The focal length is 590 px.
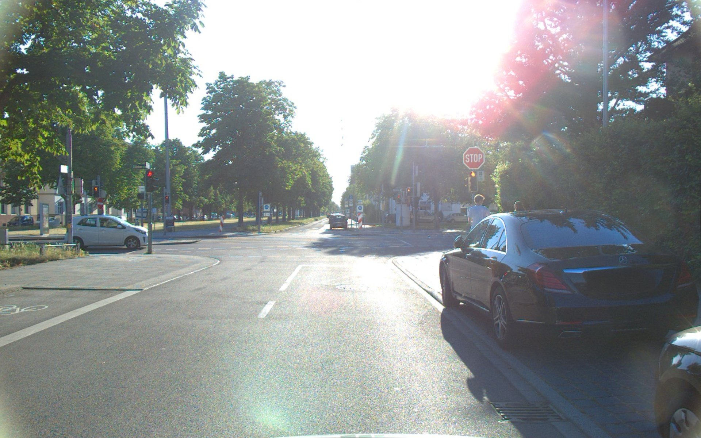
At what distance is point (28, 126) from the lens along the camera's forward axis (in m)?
19.1

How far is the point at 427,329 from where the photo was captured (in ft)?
25.3

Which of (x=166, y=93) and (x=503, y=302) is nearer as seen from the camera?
(x=503, y=302)

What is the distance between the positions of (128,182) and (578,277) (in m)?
80.5

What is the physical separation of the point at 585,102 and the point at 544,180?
314 centimetres

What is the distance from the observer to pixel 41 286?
441 inches

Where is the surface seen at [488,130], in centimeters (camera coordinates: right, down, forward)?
(497, -305, 2216)

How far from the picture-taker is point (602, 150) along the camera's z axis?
13.2m

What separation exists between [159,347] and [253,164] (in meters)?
44.9

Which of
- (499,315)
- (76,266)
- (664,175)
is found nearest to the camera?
(499,315)

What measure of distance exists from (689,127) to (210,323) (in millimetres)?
8290

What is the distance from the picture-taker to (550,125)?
20.2m

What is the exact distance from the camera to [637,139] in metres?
12.4

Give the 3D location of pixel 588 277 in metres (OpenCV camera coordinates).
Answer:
(2.25, 0.57, 5.71)

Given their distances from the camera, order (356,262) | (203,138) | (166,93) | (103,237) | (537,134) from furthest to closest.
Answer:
(203,138) → (103,237) → (537,134) → (356,262) → (166,93)

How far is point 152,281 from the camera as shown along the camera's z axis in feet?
39.9

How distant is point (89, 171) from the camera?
70.5m

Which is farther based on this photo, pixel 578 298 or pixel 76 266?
pixel 76 266

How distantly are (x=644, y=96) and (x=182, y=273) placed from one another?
539 inches

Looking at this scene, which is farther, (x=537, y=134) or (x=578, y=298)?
(x=537, y=134)

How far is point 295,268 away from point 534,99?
8838 millimetres

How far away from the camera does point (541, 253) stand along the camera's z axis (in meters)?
6.11

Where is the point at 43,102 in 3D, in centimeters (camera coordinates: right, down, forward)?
(-971, -334, 1832)
